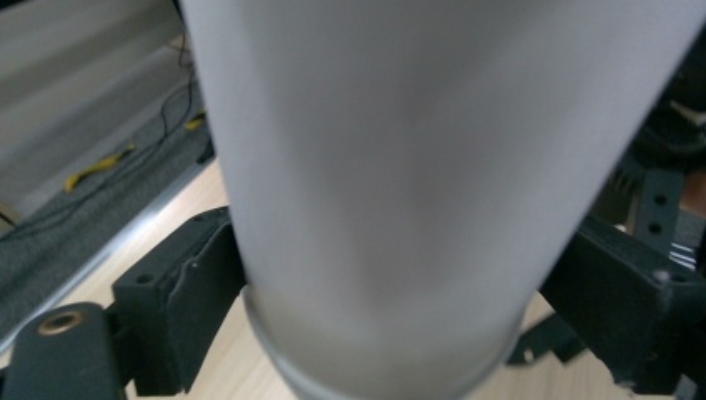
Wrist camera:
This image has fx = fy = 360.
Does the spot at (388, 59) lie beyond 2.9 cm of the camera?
yes
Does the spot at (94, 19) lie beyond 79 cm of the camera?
yes
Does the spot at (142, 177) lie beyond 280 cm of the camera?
no
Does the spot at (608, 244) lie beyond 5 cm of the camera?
yes
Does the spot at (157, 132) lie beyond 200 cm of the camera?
no
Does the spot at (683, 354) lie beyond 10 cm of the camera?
no
